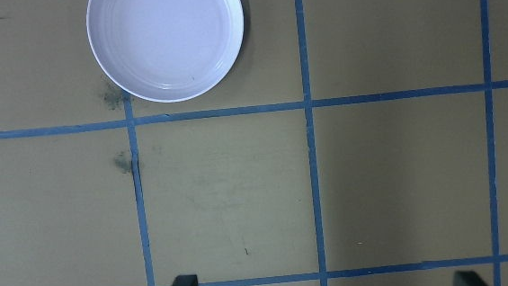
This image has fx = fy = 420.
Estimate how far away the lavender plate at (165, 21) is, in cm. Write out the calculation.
Real size: about 19.8 cm
Edges: (86, 22), (244, 22)
Size in the image = 244 - 86 = 158 px
Distance = focal length * real size / size in the image = 420 * 19.8 / 158 = 52.6 cm
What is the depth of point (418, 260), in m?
0.57
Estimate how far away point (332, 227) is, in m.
0.57
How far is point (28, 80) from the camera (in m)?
0.56
